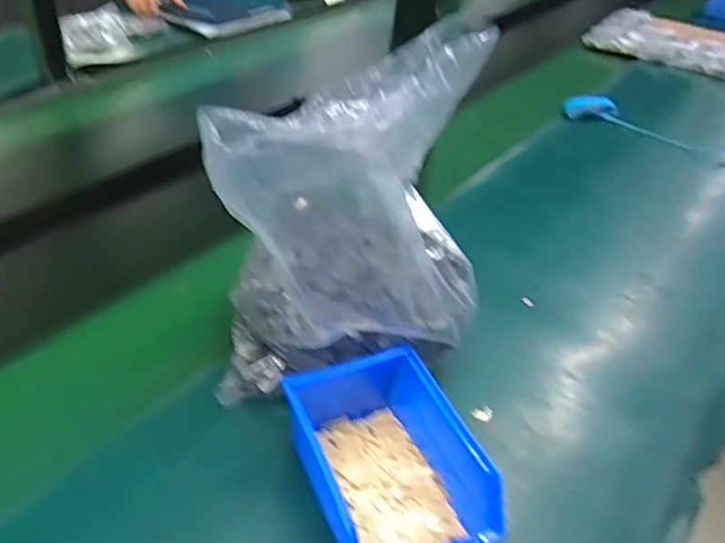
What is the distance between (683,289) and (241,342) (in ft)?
1.583

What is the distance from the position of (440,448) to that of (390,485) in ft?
0.150

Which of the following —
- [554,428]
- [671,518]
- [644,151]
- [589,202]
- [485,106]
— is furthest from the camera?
[485,106]

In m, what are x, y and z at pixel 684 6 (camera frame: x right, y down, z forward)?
(0.839, -0.702, 1.641)

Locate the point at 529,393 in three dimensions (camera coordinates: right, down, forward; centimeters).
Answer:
(14.4, 10.7, 54.8)

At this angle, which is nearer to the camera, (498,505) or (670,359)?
(498,505)

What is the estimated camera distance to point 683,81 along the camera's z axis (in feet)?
3.834

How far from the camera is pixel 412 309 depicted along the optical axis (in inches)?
17.99

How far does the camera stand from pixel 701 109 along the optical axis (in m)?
1.065

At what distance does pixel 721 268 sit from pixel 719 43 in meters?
0.766

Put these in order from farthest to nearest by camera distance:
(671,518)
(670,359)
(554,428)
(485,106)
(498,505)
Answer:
(485,106)
(670,359)
(554,428)
(671,518)
(498,505)

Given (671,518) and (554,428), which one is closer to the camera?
(671,518)

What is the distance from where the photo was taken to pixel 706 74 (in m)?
1.180

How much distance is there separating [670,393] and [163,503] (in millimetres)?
438

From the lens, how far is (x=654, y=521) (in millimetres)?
467

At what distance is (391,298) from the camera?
458 millimetres

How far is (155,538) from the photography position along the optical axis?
392mm

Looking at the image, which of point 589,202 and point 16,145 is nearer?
point 589,202

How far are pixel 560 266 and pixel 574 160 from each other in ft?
0.819

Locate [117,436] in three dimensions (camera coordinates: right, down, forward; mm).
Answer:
(-186, 124, 434)

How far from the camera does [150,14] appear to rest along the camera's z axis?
1216mm

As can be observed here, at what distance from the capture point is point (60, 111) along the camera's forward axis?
0.962m

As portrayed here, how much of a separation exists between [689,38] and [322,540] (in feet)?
4.291
